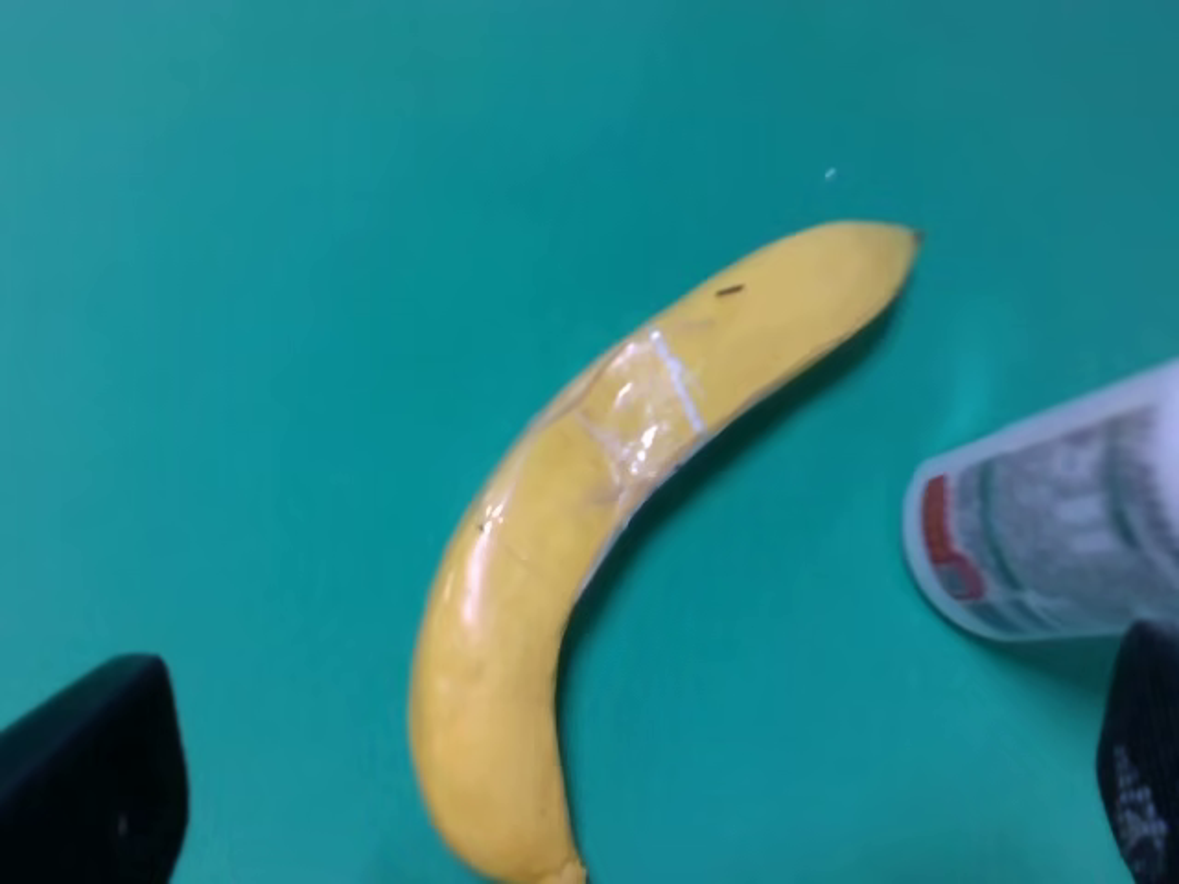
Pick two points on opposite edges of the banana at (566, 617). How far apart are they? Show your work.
Actual size ~ 15.1 cm
Edges: (447, 842), (764, 247)
Size in the image = sqrt((764 - 447)**2 + (842 - 247)**2) = 674 px
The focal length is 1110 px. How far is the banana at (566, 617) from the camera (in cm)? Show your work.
Depth = focal length * actual size / size in the image = 1110 * 15.1 / 674 = 24.9 cm
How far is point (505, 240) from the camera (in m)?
0.278
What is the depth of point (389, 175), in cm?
27.4
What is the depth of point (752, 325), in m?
0.257
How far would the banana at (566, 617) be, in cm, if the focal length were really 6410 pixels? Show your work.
Depth = focal length * actual size / size in the image = 6410 * 15.1 / 674 = 143.6 cm
